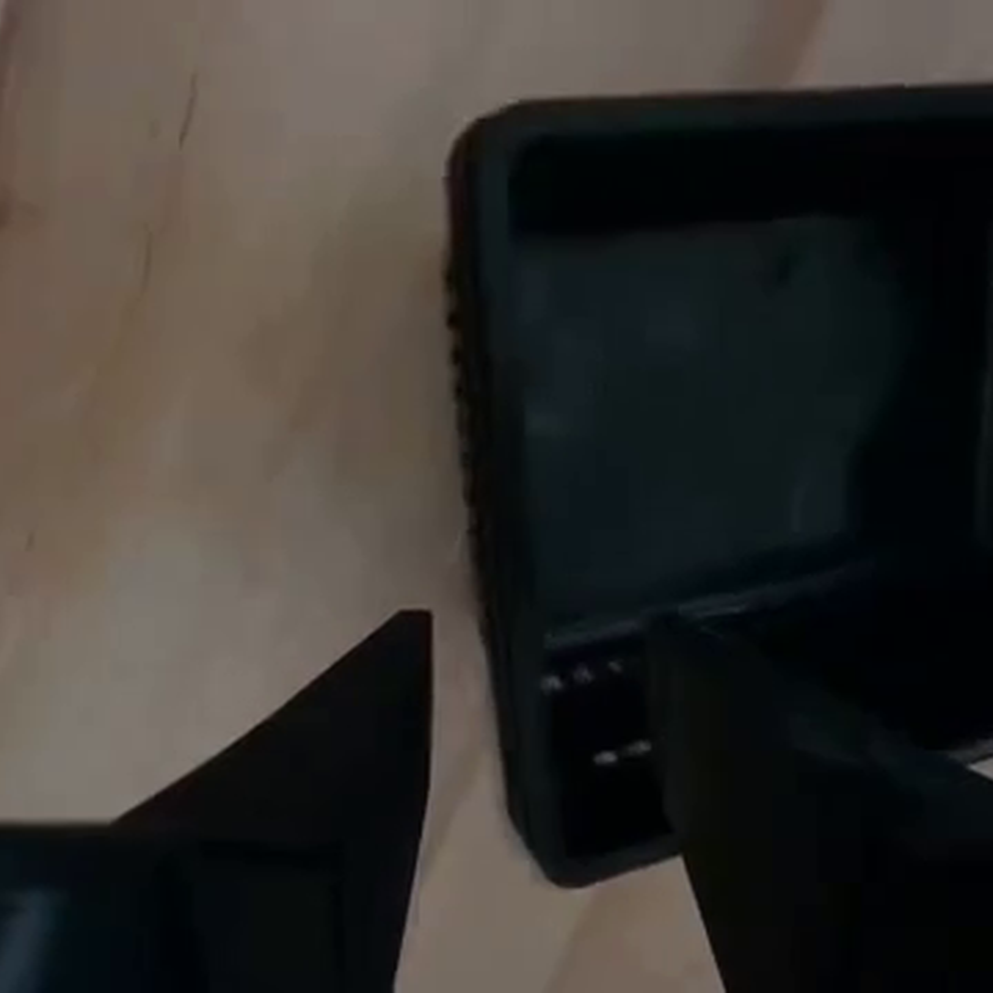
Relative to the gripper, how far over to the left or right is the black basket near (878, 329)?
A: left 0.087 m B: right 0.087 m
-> B
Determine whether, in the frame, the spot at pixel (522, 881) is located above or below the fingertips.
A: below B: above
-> A
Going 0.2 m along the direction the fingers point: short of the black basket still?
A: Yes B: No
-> B
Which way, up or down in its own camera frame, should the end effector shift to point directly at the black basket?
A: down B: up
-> B
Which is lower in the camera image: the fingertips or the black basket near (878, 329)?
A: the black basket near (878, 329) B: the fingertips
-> B
